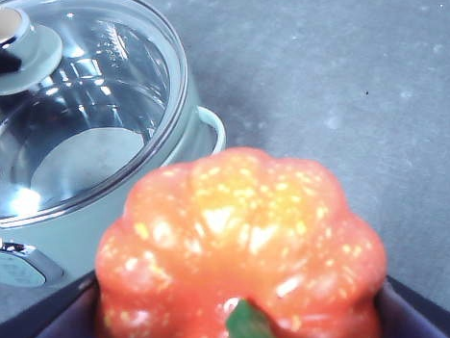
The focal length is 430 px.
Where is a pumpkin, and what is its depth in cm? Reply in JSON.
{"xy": [239, 266], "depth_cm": 9.7}
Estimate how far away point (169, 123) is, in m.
0.316
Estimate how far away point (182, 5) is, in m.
0.591
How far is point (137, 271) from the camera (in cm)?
9.7
